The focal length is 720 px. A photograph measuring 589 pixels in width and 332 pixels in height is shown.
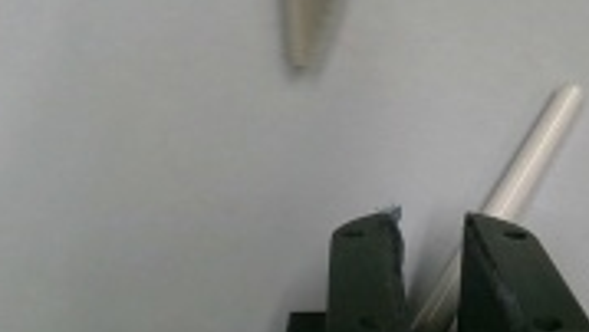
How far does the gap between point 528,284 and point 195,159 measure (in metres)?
0.07

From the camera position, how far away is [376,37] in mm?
136

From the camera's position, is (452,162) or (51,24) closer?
(452,162)

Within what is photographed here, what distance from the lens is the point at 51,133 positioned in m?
0.14

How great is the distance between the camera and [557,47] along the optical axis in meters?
0.13

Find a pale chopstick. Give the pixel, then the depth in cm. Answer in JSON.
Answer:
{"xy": [531, 146], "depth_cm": 12.2}

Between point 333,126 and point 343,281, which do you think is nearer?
point 343,281

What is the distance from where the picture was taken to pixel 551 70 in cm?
12.8

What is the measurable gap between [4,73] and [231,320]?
0.07 metres

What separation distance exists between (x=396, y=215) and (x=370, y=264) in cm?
3.5

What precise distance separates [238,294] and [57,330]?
0.03 metres

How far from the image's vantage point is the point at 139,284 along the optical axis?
121 mm

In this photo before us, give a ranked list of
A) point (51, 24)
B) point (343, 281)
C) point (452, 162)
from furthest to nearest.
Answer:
point (51, 24), point (452, 162), point (343, 281)

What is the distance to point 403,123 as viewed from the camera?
0.418ft

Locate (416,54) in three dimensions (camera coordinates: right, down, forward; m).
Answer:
(0.023, -0.021, 0.133)

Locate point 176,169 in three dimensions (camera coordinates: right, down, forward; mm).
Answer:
(-21, 1, 130)

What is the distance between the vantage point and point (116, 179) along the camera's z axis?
13.0 centimetres

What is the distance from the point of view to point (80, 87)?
0.14 metres
